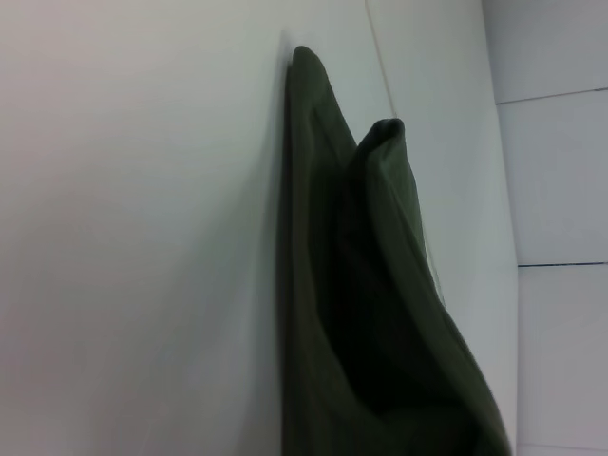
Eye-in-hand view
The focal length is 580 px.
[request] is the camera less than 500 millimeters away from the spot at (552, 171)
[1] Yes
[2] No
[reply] 2
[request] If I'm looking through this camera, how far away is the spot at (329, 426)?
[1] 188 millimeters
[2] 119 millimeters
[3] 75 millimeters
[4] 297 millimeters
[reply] 1
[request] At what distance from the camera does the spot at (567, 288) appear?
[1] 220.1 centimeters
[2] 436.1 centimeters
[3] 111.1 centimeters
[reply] 3
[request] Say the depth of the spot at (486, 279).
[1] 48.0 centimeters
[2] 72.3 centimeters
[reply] 2
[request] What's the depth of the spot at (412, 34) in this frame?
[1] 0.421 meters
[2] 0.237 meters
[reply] 1
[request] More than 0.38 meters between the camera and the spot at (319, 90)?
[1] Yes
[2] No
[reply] 2
